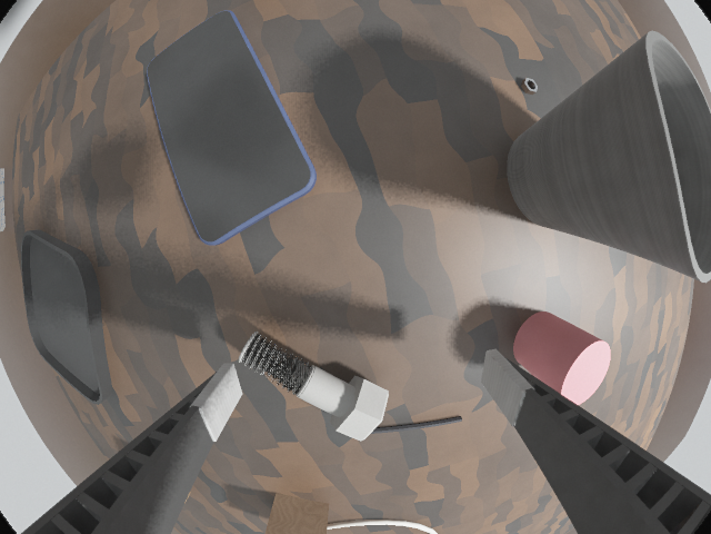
1. Whether the phone is to the gripper's right.
Nope.
2. How do I reposition the tool tip sideways and up or down so it's aimed at the nut, in mm? Reply in plain English.
The planar move that aligns the end effector with the nut is 109 mm right and 156 mm up.
3. What's the depth of the cup in this frame, in mm? Reply in plain English.
The depth of the cup is 53 mm.
4. How far to go forward till I'm level with the bolt, in mm? Reply in plain English.
The remaining forward travel before the fingers are even with the bolt is 16 mm.
